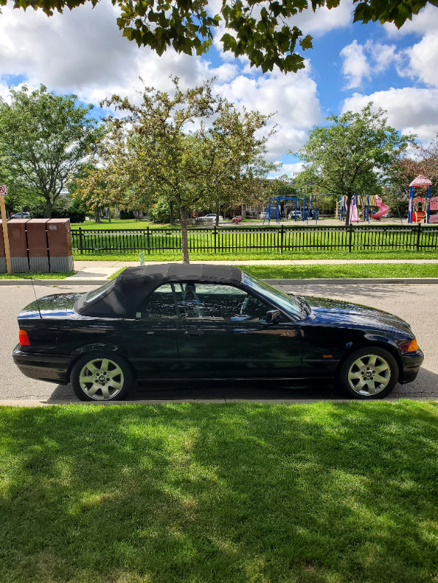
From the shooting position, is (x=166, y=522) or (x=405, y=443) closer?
(x=166, y=522)

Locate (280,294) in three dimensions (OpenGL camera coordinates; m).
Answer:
(0.75, -0.04, -5.36)

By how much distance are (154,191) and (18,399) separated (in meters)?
8.45

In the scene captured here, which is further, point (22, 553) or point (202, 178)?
point (202, 178)

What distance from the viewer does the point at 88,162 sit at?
2247 centimetres

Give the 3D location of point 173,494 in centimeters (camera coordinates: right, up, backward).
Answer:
(-29, -131, -283)

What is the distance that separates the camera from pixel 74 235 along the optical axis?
17375mm

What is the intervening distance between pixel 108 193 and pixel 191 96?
11.4 feet

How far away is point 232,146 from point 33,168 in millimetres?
15073

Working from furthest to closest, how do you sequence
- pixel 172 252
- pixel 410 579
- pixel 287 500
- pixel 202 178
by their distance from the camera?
pixel 172 252, pixel 202 178, pixel 287 500, pixel 410 579

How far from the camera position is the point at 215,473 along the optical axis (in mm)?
3047

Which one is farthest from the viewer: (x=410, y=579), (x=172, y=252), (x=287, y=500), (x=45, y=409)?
(x=172, y=252)

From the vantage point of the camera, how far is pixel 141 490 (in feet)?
9.37

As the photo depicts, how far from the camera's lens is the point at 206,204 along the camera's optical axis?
13031mm

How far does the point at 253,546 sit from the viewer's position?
240 centimetres

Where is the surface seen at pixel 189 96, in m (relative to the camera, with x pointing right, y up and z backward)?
(-0.80, 5.27, -11.83)

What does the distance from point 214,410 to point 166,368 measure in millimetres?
772

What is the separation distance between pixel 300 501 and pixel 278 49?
4.74 metres

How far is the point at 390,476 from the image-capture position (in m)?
3.03

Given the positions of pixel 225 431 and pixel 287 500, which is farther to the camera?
pixel 225 431

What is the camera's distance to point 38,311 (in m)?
4.91

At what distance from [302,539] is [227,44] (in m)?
5.06

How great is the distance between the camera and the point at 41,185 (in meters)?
23.3
